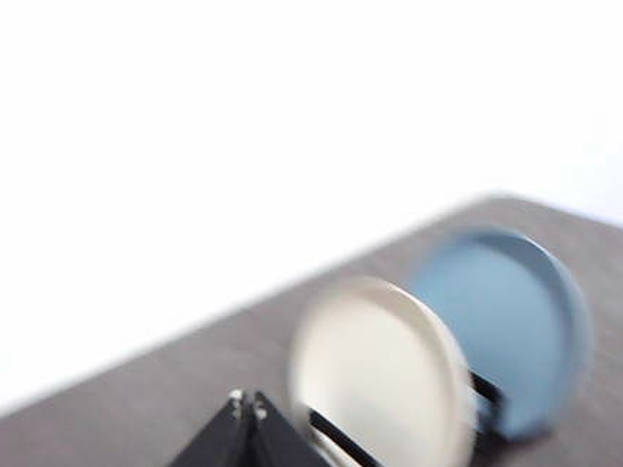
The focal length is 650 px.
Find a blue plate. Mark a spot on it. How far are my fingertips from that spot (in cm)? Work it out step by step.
Where the fingertips would meet: at (247, 414), depth ≈ 13.3 cm
Blue plate: at (511, 303), depth ≈ 64.3 cm
Ahead = object depth - fingertip depth = 64.3 - 13.3 = 51.0 cm
Right of the fingertips ≈ 25.8 cm
Down from the fingertips ≈ -0.6 cm
Distance = sqrt(ahead^2 + right^2 + down^2) = sqrt(51.0^2 + 25.8^2 + (-0.6)^2) = 57.2 cm
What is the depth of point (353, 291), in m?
0.612
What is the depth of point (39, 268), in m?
0.781
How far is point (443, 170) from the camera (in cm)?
107.6
